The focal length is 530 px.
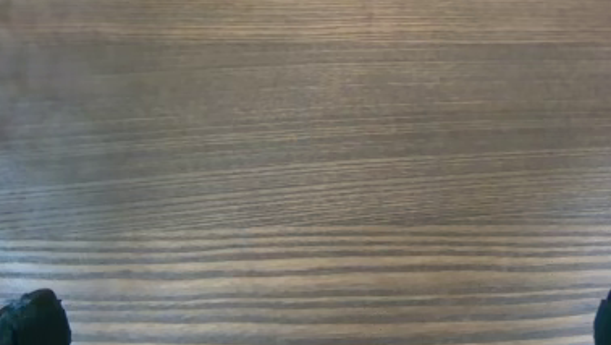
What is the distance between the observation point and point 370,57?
30.7 cm

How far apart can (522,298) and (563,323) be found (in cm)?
2.0

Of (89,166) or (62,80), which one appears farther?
(62,80)

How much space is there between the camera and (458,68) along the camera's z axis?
1.005ft

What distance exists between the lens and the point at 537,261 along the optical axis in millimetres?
248

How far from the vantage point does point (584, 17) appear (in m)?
0.335

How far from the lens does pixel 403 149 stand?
0.905 feet

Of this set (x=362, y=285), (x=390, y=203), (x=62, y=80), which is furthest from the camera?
(x=62, y=80)

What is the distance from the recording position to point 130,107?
28.2cm

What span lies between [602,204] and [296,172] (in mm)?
159

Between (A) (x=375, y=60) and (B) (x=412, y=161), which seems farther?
(A) (x=375, y=60)

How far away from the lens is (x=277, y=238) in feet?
0.816

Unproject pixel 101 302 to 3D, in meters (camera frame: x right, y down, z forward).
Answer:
(-0.086, 0.054, 0.232)

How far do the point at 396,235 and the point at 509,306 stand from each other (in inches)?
2.35

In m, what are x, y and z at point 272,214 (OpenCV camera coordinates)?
(-0.015, 0.020, 0.255)

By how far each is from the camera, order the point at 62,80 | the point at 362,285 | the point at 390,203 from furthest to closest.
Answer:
1. the point at 62,80
2. the point at 390,203
3. the point at 362,285

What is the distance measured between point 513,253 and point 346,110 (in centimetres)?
11.2

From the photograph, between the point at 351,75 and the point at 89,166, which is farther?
the point at 351,75

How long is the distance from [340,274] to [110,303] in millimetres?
99

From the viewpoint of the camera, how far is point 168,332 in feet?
0.743

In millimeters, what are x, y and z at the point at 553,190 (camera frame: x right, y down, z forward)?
(130, 9, 268)

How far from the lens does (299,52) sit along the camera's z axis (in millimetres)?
307
